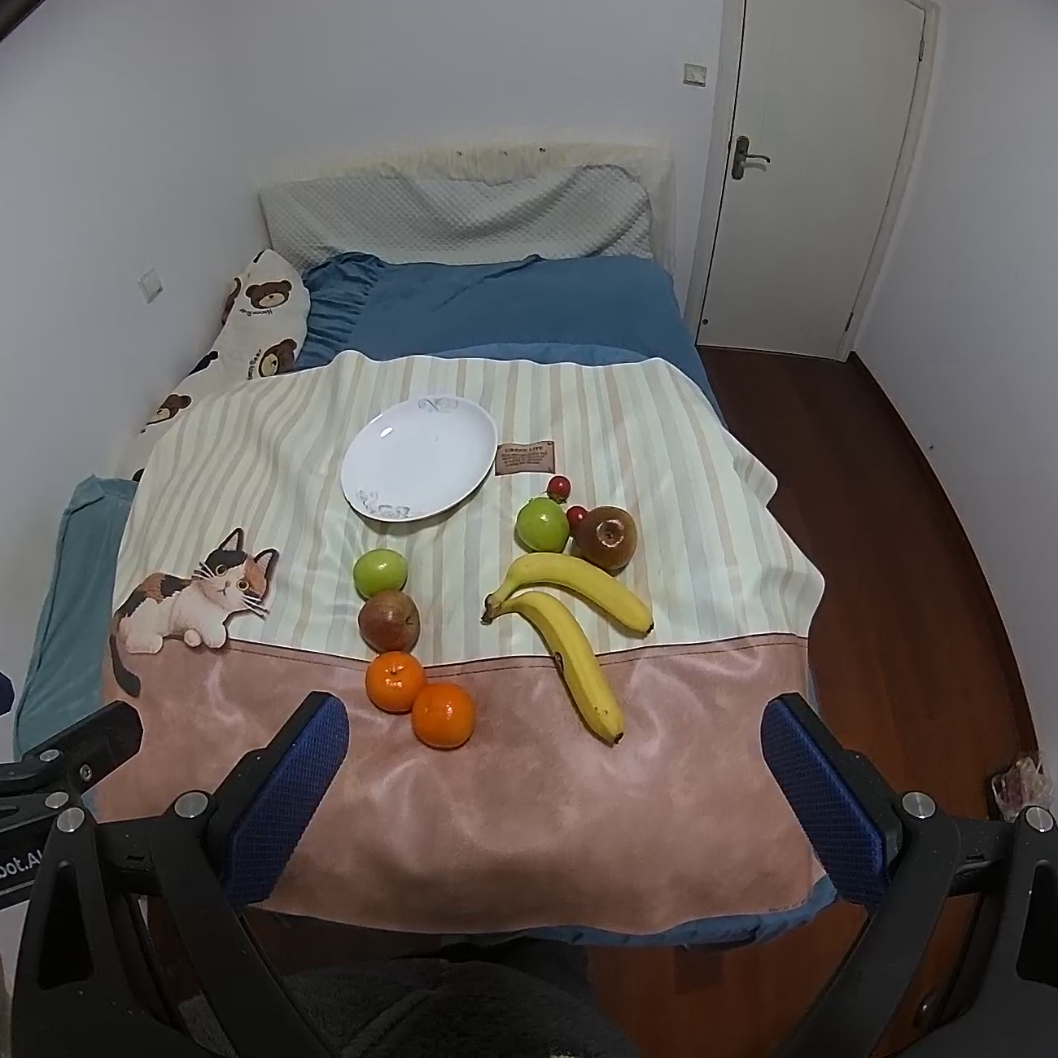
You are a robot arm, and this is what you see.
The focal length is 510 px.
If the white plate near 424,453 and the brown apple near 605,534 were each packed in a box cut exactly to size, which box would the brown apple go into, the smaller box or the bigger box? Answer: the smaller box
If the white plate near 424,453 and the brown apple were moved into a crowded drawer, which would need the larger clear patch, the white plate near 424,453 or the brown apple? Answer: the white plate
